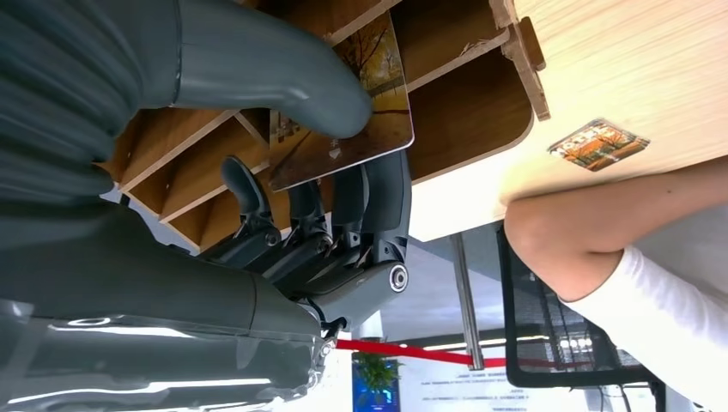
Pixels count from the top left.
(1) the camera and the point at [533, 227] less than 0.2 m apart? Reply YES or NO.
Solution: NO
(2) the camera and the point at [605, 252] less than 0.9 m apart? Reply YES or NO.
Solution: YES
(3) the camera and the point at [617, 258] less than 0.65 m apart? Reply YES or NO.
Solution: YES
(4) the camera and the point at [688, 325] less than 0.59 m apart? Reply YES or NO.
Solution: YES
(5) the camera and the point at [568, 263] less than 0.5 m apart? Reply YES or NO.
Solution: YES
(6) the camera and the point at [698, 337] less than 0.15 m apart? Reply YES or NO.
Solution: NO
